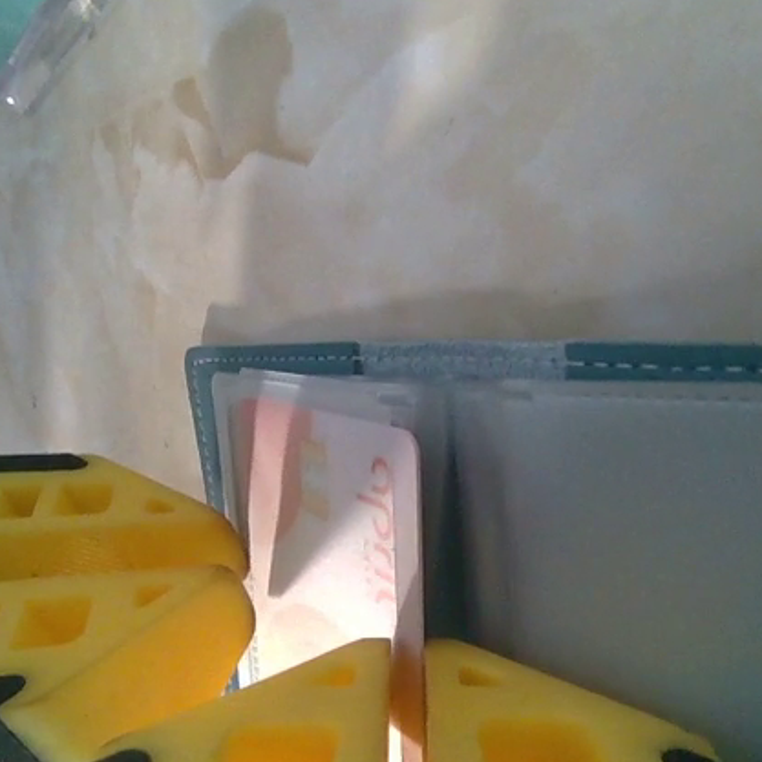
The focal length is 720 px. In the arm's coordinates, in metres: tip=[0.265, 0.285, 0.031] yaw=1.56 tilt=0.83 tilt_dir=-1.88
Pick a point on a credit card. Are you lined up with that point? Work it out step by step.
Credit card: at (340, 507)
Going straight down, the gripper lands at: (486, 631)
Gap right in the image ≈ -0.023 m
Gap up in the image ≈ 0.015 m
Image right, in the arm's axes = (cos(yaw), sin(yaw)) = (cos(1.56), sin(1.56)) = (0.011, 1.000)
Image up, in the arm's axes = (-sin(yaw), cos(yaw)) = (-1.000, 0.011)
Move = gap right * image right + gap up * image up = -0.023 * (0.011, 1.000) + 0.015 * (-1.000, 0.011) = (-0.015, -0.023) m
Target = tip + move = (0.265, 0.285) + (-0.015, -0.023) = (0.250, 0.262) m
Length of the move = sqrt((-0.015)^2 + (-0.023)^2) = 0.027 m
Lined up (within 0.02 m)? 0.027 >= 0.02, so no
